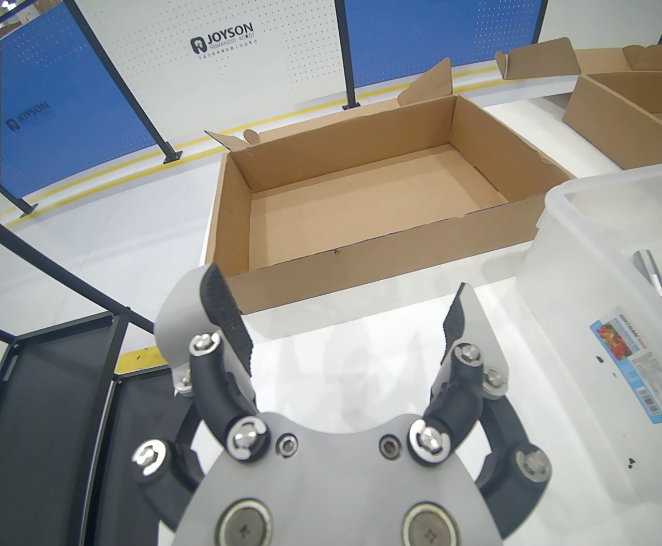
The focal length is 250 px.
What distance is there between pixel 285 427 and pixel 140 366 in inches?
37.28

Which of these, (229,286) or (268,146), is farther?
(268,146)

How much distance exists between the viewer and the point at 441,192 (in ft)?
1.029

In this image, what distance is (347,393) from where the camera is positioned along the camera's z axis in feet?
0.636

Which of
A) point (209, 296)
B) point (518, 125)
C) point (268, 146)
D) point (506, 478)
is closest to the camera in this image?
point (506, 478)

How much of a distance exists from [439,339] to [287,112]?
6.302 ft

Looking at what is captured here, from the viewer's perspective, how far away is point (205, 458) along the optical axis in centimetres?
18.2

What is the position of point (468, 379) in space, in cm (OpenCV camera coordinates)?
(4.3, 3.1, 7.2)

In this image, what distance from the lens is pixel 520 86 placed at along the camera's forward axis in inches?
62.77

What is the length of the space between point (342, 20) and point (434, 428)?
6.416 feet

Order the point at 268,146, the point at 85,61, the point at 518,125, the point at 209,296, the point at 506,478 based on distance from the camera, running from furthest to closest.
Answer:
the point at 85,61 > the point at 518,125 > the point at 268,146 > the point at 209,296 > the point at 506,478

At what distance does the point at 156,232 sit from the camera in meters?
1.165

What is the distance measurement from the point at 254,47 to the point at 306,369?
1870 millimetres

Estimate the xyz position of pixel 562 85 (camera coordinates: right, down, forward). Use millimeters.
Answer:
(1681, -1327, 1553)

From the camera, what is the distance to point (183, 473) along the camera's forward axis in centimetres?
6.5

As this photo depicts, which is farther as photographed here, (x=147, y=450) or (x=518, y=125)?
(x=518, y=125)

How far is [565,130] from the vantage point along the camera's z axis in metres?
0.342

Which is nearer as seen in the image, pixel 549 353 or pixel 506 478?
pixel 506 478

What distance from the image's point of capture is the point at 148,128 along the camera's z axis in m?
1.486

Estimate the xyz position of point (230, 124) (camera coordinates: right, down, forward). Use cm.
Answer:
(-63.5, -100.6, 164.2)

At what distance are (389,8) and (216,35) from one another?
1001 millimetres

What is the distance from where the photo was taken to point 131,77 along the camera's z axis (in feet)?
4.260

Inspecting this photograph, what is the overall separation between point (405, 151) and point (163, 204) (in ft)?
4.485
